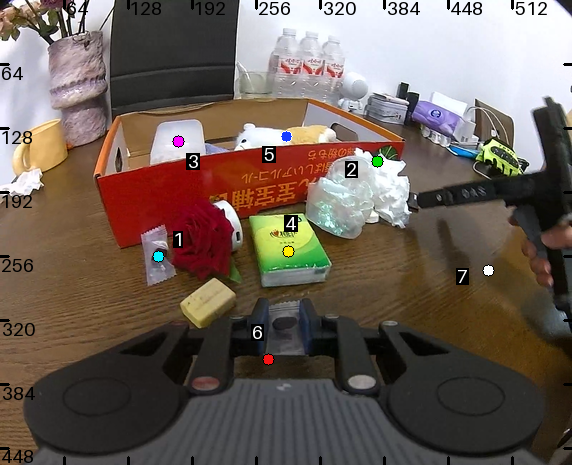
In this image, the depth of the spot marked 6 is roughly 14.6cm.
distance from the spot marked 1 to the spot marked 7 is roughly 32.2cm
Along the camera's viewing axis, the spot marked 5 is 29.5cm out.
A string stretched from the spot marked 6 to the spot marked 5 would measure 24.2cm.
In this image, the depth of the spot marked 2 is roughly 24.6cm.
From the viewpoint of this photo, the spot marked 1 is 19.1cm away.
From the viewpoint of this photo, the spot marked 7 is 22.6cm away.
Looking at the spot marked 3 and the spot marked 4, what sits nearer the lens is the spot marked 4.
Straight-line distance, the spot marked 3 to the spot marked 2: 22.0cm.
